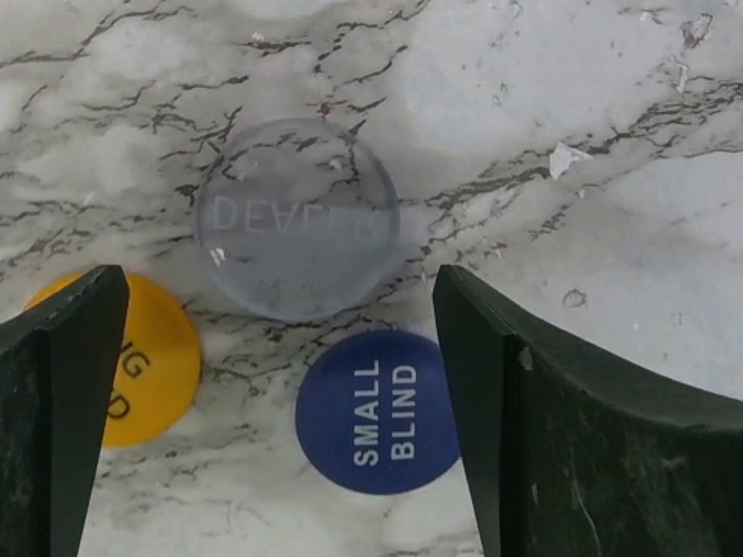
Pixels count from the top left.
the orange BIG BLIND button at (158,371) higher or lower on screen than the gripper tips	Lower.
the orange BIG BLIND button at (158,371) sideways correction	Left 33 millimetres.
